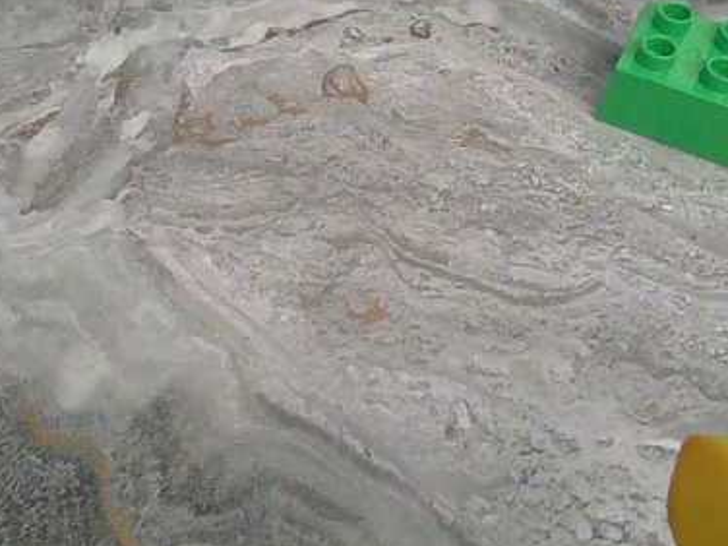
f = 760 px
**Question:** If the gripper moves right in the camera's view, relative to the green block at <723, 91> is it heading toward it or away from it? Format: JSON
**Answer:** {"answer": "toward it"}

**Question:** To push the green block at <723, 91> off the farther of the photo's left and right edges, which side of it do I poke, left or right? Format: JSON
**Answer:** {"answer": "right"}

